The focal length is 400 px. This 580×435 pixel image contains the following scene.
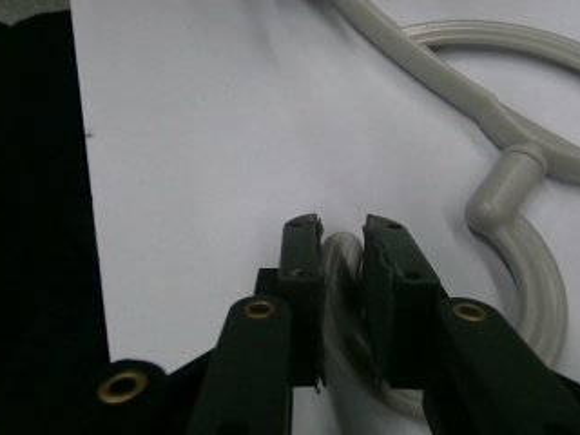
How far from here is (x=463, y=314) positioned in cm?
6.5

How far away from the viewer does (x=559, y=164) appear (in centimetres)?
11.8

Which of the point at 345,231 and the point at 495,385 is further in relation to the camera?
the point at 345,231

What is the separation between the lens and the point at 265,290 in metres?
0.075

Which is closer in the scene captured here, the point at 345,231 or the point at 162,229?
the point at 345,231

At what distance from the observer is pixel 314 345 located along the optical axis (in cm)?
7.1

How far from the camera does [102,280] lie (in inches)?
4.71

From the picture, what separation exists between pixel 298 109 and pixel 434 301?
0.092 metres

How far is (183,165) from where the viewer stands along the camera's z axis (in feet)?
0.440

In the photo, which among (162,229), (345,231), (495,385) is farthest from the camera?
(162,229)

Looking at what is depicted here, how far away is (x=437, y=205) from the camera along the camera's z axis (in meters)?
0.121

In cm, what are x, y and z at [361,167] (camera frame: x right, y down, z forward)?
(2.4, -1.6, 12.9)

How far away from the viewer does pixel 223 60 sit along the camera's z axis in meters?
0.152

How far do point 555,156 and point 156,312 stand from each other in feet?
0.421

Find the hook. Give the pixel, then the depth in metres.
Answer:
(542, 299), 0.093 metres

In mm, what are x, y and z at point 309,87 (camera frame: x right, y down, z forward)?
(7, -47, 144)

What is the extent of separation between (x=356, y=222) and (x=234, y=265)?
0.038 meters

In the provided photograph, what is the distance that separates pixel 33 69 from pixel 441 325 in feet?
0.920
